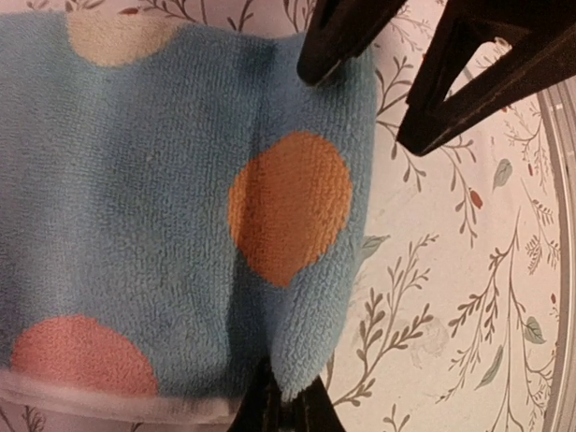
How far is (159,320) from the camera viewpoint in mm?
84

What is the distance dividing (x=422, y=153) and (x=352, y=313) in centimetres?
6.2

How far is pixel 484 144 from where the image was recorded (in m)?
0.152

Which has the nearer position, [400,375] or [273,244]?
[273,244]

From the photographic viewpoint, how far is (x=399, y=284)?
0.121m

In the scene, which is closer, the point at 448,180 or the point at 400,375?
the point at 400,375

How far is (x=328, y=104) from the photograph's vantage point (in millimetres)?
82

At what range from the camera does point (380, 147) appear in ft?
0.422

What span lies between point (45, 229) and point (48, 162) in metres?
0.021

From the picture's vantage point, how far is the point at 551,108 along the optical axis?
19.4 centimetres

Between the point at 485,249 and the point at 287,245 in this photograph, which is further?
the point at 485,249

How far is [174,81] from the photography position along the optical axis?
0.097 meters

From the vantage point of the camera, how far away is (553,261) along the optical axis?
16.1 cm

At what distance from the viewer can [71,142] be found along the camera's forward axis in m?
0.082

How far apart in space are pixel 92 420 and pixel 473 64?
26.4cm

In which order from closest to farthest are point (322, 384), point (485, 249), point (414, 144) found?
point (322, 384) → point (414, 144) → point (485, 249)

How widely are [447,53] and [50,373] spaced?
17.1 centimetres

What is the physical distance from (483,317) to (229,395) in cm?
12.4

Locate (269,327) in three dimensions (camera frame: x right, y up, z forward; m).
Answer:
(-0.005, -0.031, 0.086)

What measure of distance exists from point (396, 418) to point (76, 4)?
0.228m

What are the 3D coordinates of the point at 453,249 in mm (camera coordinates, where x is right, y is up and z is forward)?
(76, -16, 133)

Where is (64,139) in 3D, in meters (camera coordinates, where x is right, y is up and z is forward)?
(-0.070, 0.024, 0.081)

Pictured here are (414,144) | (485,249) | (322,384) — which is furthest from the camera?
(485,249)
